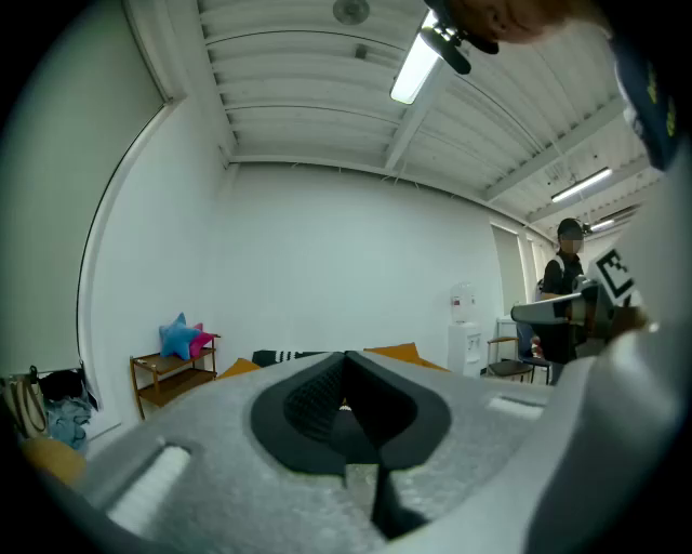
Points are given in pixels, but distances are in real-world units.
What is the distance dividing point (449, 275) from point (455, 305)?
38.3cm

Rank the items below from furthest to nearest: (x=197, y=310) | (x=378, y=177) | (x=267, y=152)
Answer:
(x=378, y=177) > (x=267, y=152) > (x=197, y=310)

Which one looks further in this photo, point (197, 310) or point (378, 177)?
point (378, 177)

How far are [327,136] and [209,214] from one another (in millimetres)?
1451

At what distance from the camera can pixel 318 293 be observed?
1.49m

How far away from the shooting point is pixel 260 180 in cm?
157.3

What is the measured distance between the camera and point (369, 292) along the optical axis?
1.58 m

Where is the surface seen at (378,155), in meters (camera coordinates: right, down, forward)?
(0.403, -1.437, 1.674)

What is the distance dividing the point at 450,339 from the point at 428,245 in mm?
1143

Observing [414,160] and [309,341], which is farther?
[414,160]

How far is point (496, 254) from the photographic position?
2106 mm

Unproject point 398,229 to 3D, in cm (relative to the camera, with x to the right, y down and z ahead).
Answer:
(60.8, -52.1, 178.0)

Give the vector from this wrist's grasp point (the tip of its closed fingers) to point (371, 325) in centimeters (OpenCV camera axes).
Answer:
(24.5, 42.7, 141.6)

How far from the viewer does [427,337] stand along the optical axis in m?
1.61

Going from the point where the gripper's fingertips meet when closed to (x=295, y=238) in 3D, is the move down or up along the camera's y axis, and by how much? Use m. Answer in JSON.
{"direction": "up", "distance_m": 0.415}

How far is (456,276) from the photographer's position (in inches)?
72.12

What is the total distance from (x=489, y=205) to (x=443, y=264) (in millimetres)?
1601

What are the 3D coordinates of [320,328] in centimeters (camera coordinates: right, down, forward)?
(-22.3, 48.2, 143.4)

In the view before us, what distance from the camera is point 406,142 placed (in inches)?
51.22

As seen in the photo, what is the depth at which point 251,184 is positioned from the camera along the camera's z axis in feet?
5.07

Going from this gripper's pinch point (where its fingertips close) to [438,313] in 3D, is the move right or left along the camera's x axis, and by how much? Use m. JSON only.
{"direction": "right", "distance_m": 1.054}

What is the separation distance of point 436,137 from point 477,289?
1.96 meters

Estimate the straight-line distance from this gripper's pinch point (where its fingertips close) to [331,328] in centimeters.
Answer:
141.6

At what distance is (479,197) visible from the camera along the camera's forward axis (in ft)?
6.55

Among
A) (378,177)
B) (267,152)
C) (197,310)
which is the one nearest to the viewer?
(197,310)

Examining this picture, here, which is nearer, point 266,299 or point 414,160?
point 266,299

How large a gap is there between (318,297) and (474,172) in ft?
8.63
